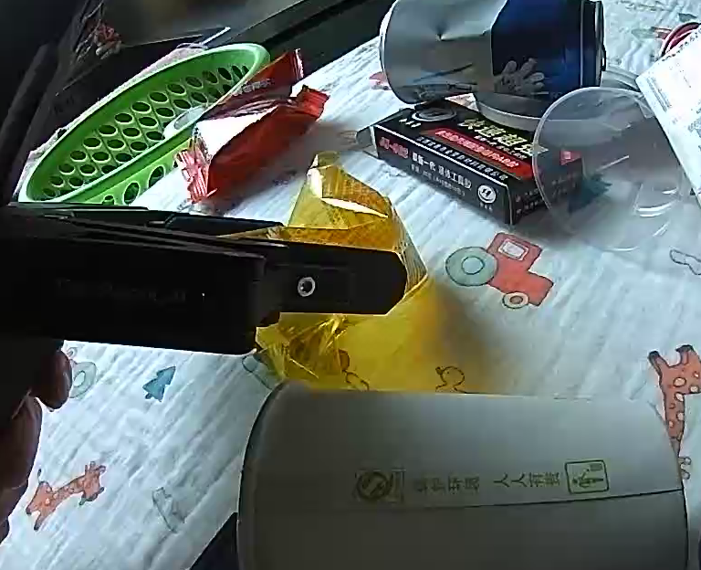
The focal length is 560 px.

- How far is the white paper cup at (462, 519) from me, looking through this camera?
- 0.091 m
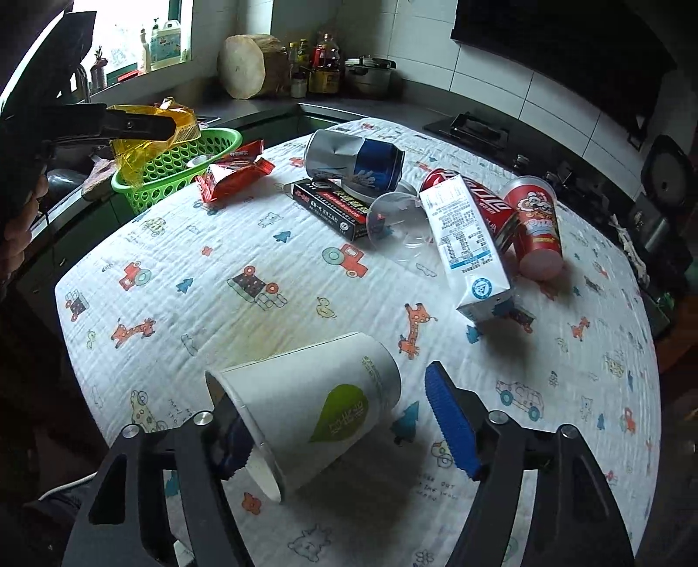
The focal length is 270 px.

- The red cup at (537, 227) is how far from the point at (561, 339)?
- 0.125 m
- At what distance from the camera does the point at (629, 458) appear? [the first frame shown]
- 0.098 m
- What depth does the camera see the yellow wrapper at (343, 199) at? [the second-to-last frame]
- 0.205 m
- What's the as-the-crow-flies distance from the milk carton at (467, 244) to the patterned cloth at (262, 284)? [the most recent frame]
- 0.167 m
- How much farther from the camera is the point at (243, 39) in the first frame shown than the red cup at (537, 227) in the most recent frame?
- 0.509 m
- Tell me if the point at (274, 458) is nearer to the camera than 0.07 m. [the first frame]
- no
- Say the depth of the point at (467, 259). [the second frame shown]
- 0.176 m
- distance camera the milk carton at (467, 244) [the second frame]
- 0.178 m
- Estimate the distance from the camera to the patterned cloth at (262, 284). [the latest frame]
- 0.220 m
